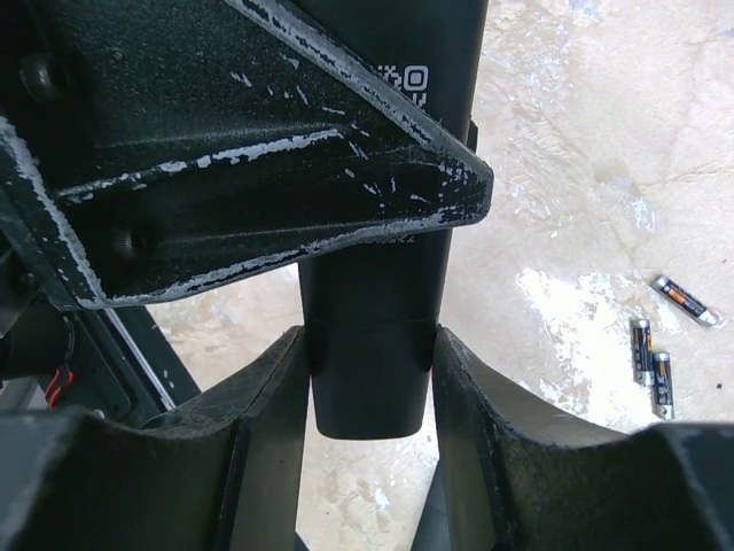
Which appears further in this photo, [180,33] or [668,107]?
[668,107]

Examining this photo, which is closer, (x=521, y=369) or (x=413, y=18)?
(x=413, y=18)

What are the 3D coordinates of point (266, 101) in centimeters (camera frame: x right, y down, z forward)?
(-1.8, -3.0, 7.6)

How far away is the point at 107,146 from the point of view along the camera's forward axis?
0.245 feet

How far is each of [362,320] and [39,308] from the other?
37.6 centimetres

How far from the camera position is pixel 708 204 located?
294mm

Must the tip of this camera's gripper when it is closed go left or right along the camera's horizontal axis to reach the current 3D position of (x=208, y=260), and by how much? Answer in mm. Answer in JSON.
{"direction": "left", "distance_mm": 31}

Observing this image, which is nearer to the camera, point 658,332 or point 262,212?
point 262,212

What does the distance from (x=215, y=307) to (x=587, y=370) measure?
29.0 cm

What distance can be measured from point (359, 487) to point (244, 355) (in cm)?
13.7

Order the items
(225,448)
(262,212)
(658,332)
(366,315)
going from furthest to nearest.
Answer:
(658,332) > (366,315) > (262,212) > (225,448)

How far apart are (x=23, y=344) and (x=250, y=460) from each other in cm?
37.8

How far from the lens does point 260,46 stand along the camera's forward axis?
0.070 m

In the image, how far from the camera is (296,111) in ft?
0.254

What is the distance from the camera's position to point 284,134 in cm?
7.9

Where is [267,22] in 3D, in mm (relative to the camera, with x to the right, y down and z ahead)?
(-16, -39, 67)

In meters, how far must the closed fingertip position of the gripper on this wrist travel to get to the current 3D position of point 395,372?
0.014

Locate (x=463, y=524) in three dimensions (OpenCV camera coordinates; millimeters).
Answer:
(19, 52, 97)

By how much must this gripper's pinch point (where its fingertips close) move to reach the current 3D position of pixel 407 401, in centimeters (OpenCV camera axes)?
(1.2, 2.2, 0.3)

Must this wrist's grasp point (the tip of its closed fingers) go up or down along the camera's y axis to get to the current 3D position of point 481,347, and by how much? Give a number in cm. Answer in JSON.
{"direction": "down", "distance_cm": 2.8}

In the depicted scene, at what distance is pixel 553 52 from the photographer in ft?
1.059

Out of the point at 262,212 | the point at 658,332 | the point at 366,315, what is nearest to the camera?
the point at 262,212

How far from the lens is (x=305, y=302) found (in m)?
0.134

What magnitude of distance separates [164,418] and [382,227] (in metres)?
0.053

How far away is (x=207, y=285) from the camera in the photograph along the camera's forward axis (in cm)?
8.5

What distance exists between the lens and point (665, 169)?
0.301 m

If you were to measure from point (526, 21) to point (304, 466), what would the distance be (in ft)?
1.230
